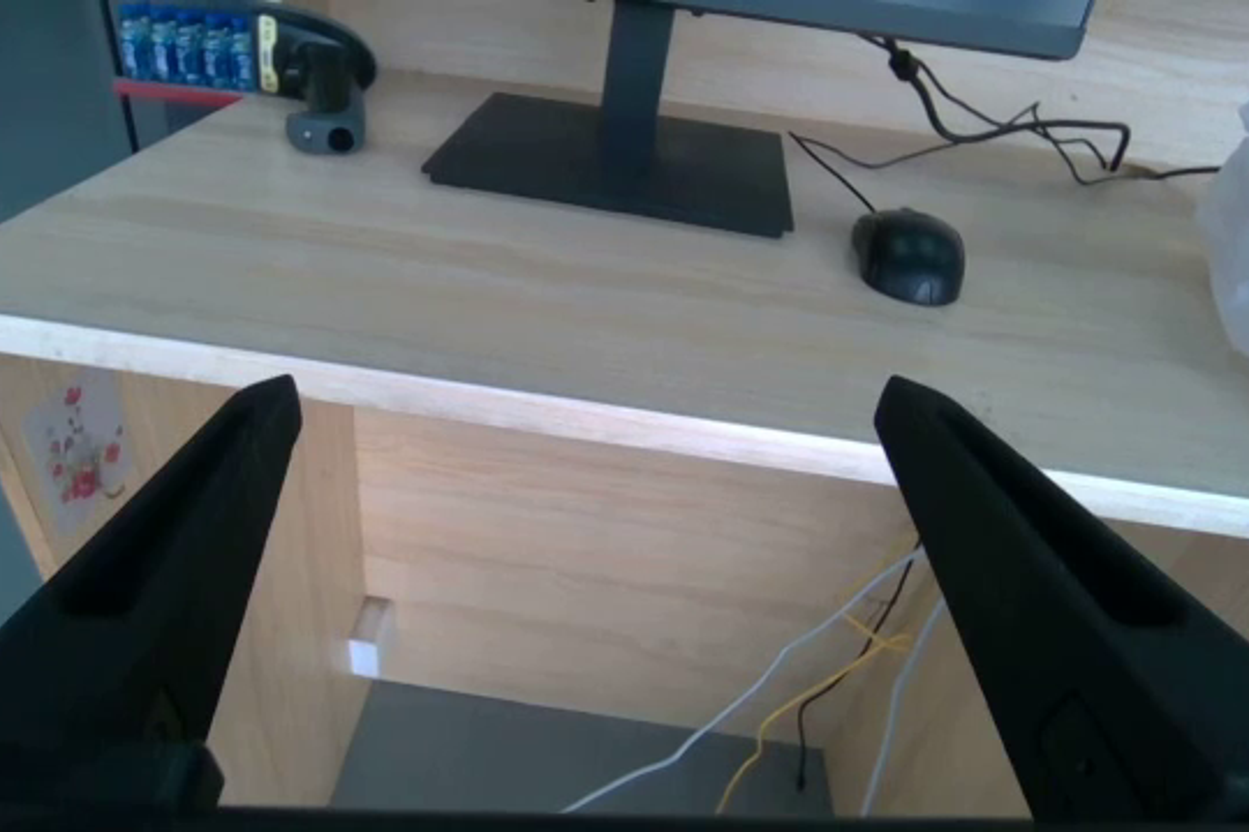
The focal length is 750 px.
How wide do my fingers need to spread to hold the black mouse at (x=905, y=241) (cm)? 5.9 cm.
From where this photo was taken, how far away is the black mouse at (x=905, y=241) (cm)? 37.4 cm.
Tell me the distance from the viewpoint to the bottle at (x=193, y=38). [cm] 145.5 cm.
